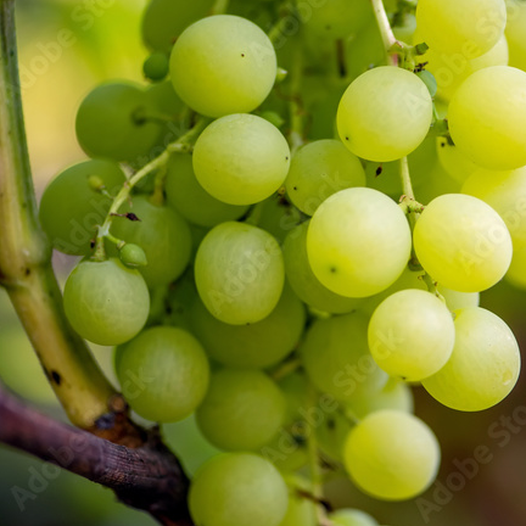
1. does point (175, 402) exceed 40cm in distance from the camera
No.
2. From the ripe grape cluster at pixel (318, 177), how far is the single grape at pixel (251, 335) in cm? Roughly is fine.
3cm.
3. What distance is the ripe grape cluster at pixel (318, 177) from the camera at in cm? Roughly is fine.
19cm.
